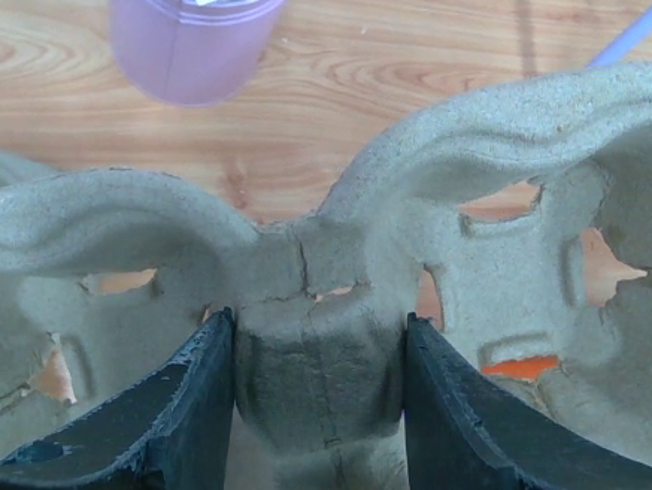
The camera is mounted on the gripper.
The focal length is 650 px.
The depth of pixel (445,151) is 5.0 inches.
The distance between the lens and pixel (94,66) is 17.3 inches.
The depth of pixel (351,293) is 5.3 inches.
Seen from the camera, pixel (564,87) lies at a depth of 4.9 inches.
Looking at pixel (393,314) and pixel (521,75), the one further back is pixel (521,75).
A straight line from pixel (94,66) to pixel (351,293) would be 14.5 inches long.
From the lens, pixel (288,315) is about 5.2 inches away.
